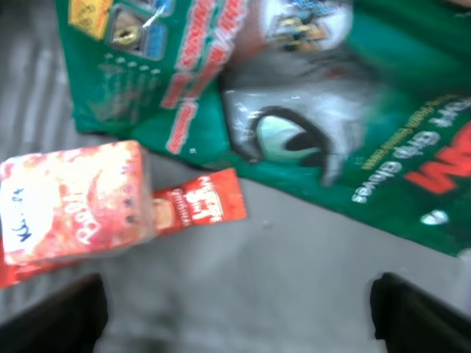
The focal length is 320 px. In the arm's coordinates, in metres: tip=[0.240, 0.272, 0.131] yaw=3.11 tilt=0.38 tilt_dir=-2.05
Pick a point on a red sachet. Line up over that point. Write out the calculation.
Red sachet: at (208, 200)
Where the gripper would land: (213, 214)
Gap right in the image ~ -0.003 m
Gap up in the image ~ 0.008 m
Image right, in the arm's axes = (cos(yaw), sin(yaw)) = (cos(3.11), sin(3.11)) = (-1.000, 0.032)
Image up, in the arm's axes = (-sin(yaw), cos(yaw)) = (-0.032, -1.000)
Move = gap right * image right + gap up * image up = -0.003 * (-1.000, 0.032) + 0.008 * (-0.032, -1.000) = (0.003, -0.008) m
Goal = tip + move = (0.240, 0.272) + (0.003, -0.008) = (0.243, 0.264) m
Distance to move = sqrt(0.003**2 + (-0.008)**2) = 0.009 m
Lined up before moving (within 0.02 m)? 0.009 < 0.02, so yes
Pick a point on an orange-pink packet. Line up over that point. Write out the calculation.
Orange-pink packet: at (76, 212)
Where the gripper would land: (213, 214)
Gap right in the image ~ -0.071 m
Gap up in the image ~ 0.008 m
Image right, in the arm's axes = (cos(yaw), sin(yaw)) = (cos(3.11), sin(3.11)) = (-1.000, 0.032)
Image up, in the arm's axes = (-sin(yaw), cos(yaw)) = (-0.032, -1.000)
Move = gap right * image right + gap up * image up = -0.071 * (-1.000, 0.032) + 0.008 * (-0.032, -1.000) = (0.071, -0.010) m
Goal = tip + move = (0.240, 0.272) + (0.071, -0.010) = (0.311, 0.262) m
Distance to move = sqrt(0.071**2 + (-0.010)**2) = 0.072 m
Lined up before moving (within 0.02 m)? 0.072 >= 0.02, so no
